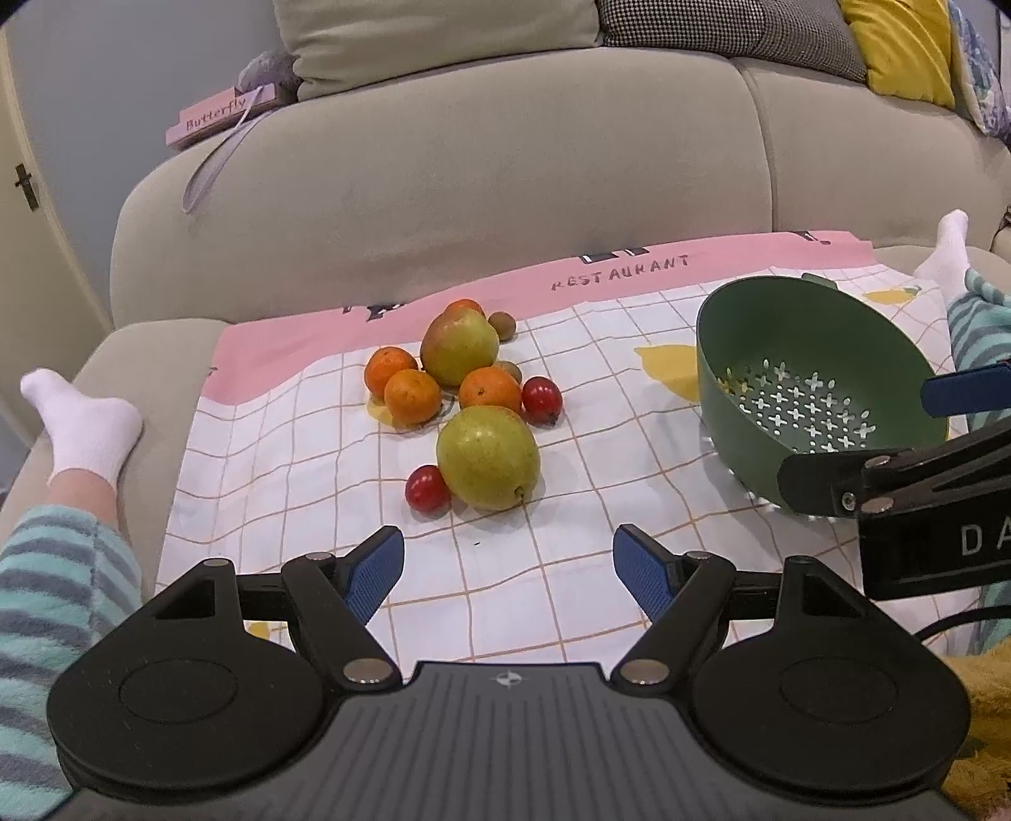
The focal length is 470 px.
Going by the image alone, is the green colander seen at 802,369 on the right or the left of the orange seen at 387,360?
Right
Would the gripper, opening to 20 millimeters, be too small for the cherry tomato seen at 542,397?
Yep
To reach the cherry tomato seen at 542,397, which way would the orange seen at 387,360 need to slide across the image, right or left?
Right
